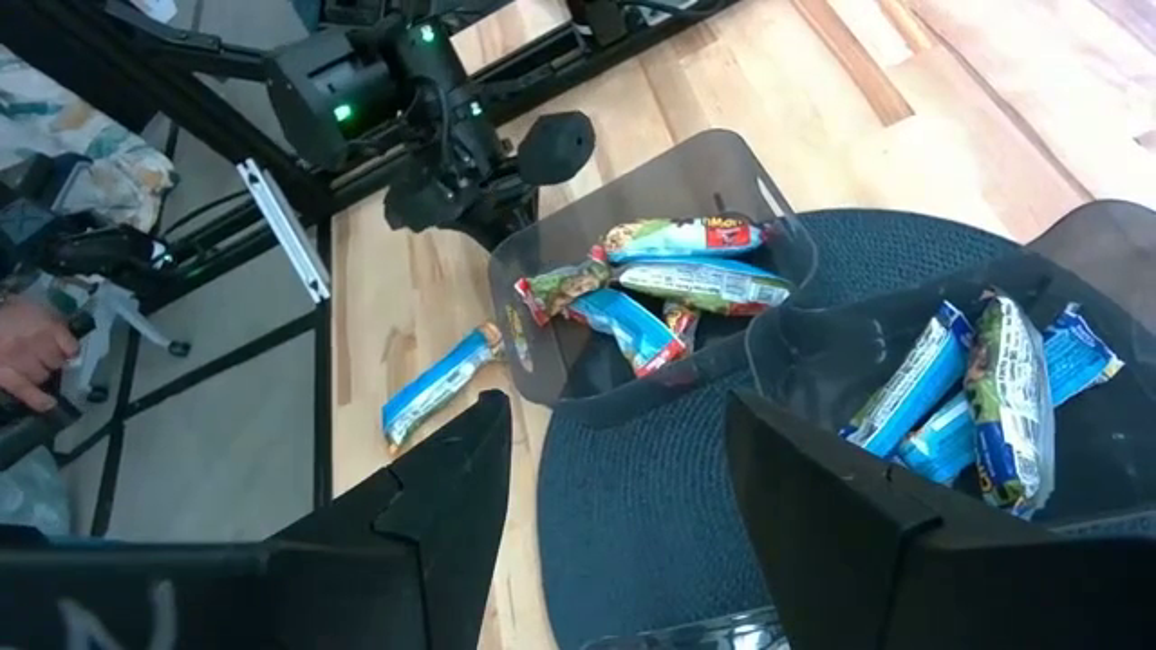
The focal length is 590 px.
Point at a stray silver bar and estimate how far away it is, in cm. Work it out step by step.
Location: (271, 201)
Edges: (246, 159), (328, 298)
Apparent size = sqrt((328 - 246)^2 + (298 - 159)^2) = 161 px
Actual size ≈ 15.4 cm
Distance from the camera = focal length * actual size / apparent size = 590 * 15.4 / 161 = 56.4 cm
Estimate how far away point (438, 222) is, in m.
0.403
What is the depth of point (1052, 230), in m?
0.293
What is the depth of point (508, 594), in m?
0.400
